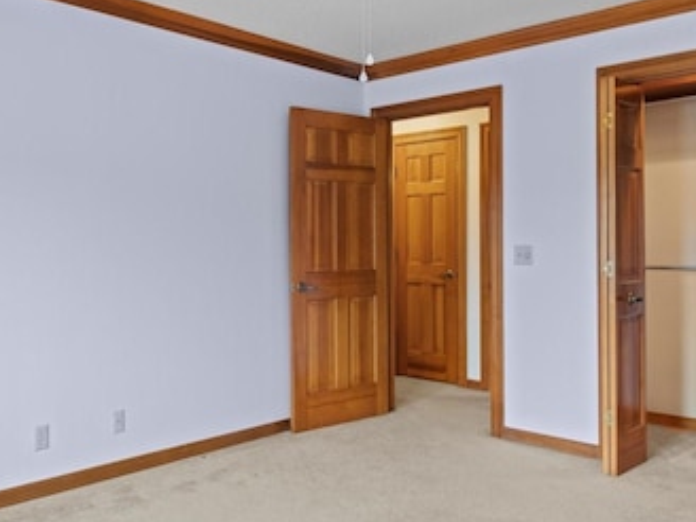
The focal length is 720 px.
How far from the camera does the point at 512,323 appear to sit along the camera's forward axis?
4.53 metres

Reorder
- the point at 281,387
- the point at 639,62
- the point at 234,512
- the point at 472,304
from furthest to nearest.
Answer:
the point at 472,304, the point at 281,387, the point at 639,62, the point at 234,512

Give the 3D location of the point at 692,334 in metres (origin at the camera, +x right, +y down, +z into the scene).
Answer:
(2.25, 0.47, 4.88)

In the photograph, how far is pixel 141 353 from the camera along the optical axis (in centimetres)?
385

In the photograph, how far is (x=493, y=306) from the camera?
4.61 m

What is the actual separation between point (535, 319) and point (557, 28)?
1.71m

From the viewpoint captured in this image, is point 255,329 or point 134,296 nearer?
point 134,296

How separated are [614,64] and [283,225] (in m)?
2.17

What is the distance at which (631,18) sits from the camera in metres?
3.95

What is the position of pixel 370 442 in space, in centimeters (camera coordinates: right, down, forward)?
(13, 110, 445)

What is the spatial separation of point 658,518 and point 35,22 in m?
3.67

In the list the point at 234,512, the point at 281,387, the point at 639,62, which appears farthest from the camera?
the point at 281,387

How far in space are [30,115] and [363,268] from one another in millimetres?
2452

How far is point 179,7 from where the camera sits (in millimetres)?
3815

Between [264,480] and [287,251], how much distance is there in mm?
1527

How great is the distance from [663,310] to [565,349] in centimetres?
112

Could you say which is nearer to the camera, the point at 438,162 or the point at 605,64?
the point at 605,64

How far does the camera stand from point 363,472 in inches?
153

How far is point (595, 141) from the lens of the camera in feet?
13.6

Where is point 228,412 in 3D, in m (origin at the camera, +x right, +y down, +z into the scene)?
(-0.73, 0.91, 4.32)

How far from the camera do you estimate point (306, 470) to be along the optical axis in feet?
12.8

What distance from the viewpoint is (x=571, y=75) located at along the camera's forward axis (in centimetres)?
424

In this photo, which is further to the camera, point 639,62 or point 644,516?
point 639,62
